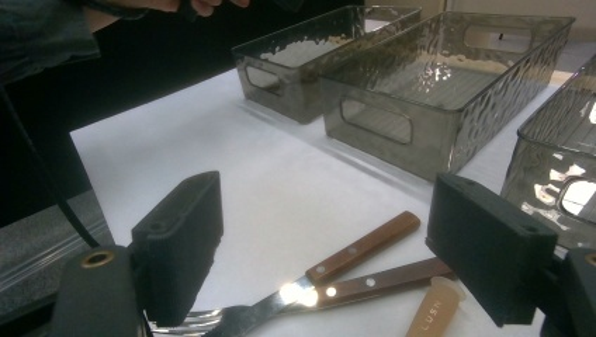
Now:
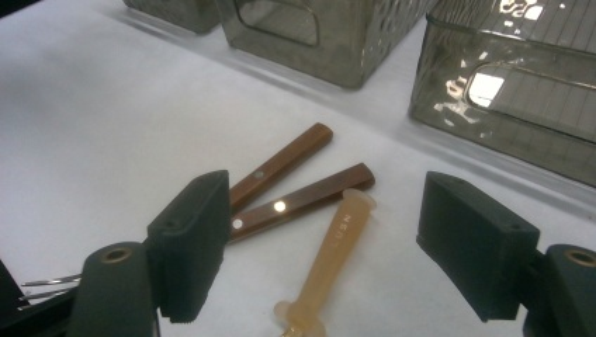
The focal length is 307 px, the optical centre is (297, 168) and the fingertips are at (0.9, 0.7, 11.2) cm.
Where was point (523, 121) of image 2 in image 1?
out of view
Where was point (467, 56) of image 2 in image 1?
[557, 168]
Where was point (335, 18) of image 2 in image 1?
[428, 124]
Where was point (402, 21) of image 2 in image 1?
[488, 129]
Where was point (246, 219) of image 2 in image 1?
[340, 289]
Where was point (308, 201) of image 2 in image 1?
[397, 282]
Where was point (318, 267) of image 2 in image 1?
out of view
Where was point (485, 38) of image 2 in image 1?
[576, 156]
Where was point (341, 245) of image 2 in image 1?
[431, 329]
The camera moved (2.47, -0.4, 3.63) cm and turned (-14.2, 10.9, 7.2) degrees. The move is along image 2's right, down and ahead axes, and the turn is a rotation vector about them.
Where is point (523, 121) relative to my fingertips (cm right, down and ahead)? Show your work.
In image 1: out of view, so can't triangulate
Depth ~ 17.4 cm
Right of the camera ~ 13.0 cm
Down from the camera ~ -2.7 cm
Offset = (right, down, depth) - fingertips = (13.0, -2.7, 17.4) - (0.9, 0.7, 11.2) = (12.1, -3.4, 6.2) cm
Between the fingers? no
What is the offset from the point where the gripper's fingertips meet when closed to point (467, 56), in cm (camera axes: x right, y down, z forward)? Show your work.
In image 1: (557, 168)
Lens distortion: small, but there's too little parallax to triangulate reliably
Depth ~ 16.6 cm
Right of the camera = (x - centre x) * depth / focal length = (467 - 297) * 16.6 / 307 = 9.2 cm
Down from the camera = (y - centre y) * depth / focal length = (56 - 168) * 16.6 / 307 = -6.1 cm
Offset = (right, down, depth) - fingertips = (9.2, -6.1, 16.6) - (0.9, 0.7, 11.2) = (8.3, -6.8, 5.4) cm
Between the fingers? no
